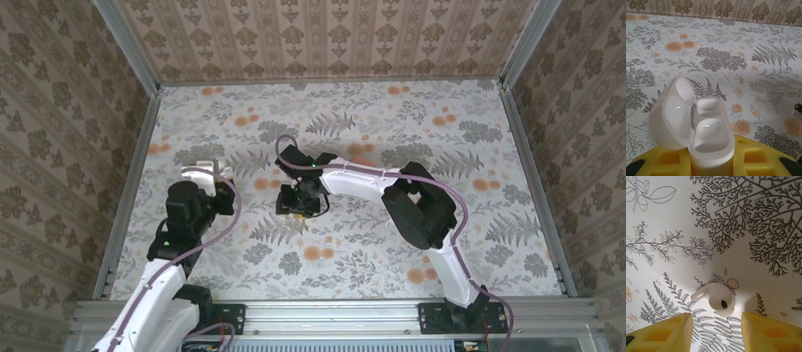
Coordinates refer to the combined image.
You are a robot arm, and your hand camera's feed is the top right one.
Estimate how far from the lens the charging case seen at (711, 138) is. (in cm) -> 7.0 centimeters.
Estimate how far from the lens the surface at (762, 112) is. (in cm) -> 30.3 centimeters.
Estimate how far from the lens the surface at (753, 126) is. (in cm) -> 27.9 centimeters.
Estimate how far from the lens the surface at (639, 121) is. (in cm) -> 24.5 centimeters.
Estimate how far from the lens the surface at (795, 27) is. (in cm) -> 57.8 centimeters.
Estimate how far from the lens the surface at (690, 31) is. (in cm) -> 43.4 centimeters.
